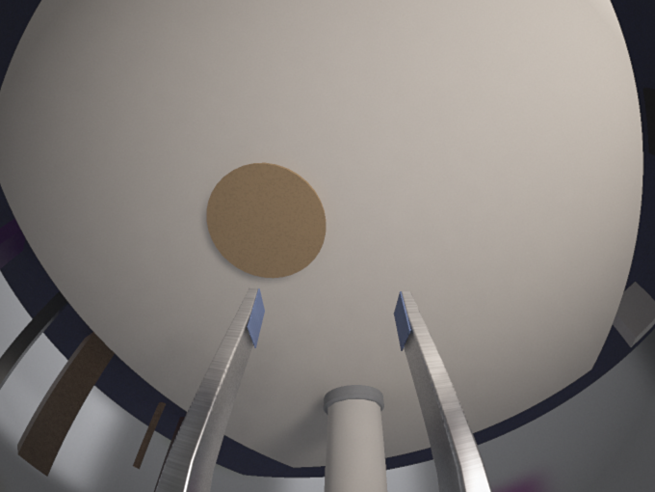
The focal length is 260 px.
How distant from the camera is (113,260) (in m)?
0.241

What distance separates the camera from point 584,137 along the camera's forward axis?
15.2 centimetres

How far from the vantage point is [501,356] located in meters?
0.298

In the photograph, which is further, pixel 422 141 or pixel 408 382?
pixel 408 382

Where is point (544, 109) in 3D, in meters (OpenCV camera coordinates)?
(0.189, -0.119, 0.148)

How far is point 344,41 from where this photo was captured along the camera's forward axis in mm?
143

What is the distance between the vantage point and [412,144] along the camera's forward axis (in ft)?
0.580

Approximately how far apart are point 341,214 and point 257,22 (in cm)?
16.6

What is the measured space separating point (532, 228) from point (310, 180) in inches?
8.61

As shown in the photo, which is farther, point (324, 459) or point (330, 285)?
point (324, 459)

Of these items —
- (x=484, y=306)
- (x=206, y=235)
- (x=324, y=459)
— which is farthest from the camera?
(x=324, y=459)

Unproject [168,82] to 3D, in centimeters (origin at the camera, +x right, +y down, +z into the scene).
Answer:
(-12.9, -13.2, 15.4)

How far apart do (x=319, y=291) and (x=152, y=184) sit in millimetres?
188

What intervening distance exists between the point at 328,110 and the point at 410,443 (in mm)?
654

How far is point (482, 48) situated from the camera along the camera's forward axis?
0.134 meters

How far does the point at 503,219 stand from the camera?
20.1cm

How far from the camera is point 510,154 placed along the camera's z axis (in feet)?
0.566

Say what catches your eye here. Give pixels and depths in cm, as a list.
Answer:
- coaster [266, 220]: 20.7 cm
